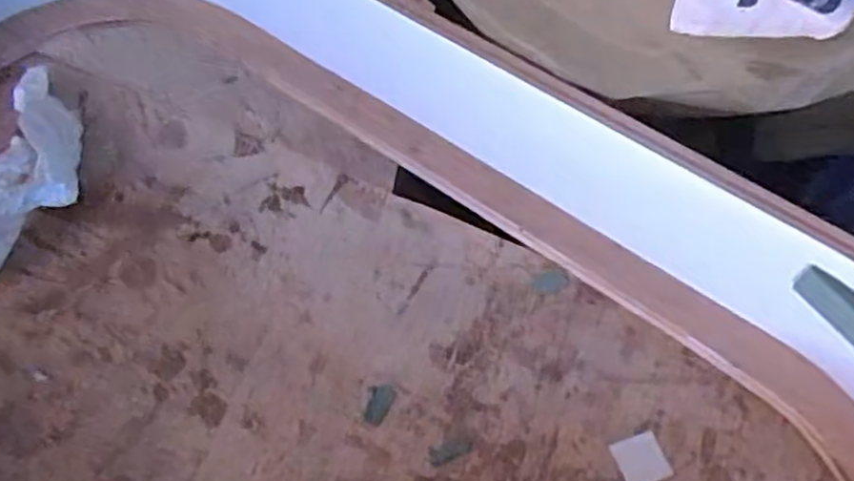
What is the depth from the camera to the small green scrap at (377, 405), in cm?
39.9
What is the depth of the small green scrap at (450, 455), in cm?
38.4
